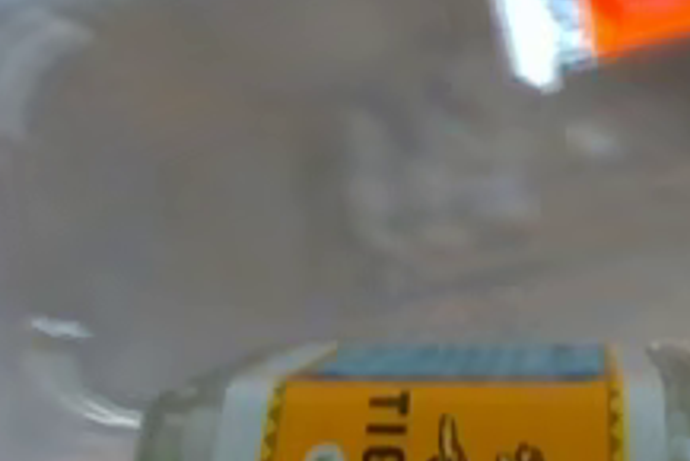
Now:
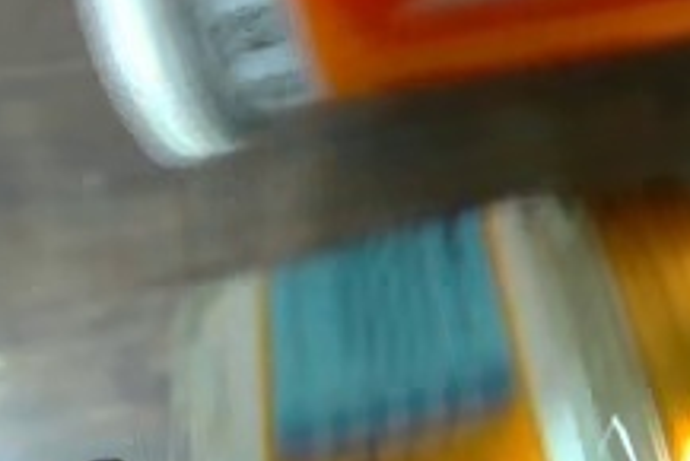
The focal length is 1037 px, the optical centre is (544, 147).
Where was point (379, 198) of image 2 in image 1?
[580, 130]
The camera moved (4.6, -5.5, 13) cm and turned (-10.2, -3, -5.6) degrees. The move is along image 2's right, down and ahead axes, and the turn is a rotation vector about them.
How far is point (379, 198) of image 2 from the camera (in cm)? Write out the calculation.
Same point in image 1: (580, 130)
Lens distortion: small
Without the rotation = (580, 130) rotated by (10.2, 3, 5.6) degrees = (646, -51)
Shift in x = 646 - 379 = 267 px
Pixels from centre = 646 - 544 = 102 px
Depth = (focal length * move right - pixels from centre * move ahead) / shift = (1037 * 4.6 - 102 * 13) / 267 = (4770.2 - 1326) / 267 = 3444.2 / 267 = 12.9 cm
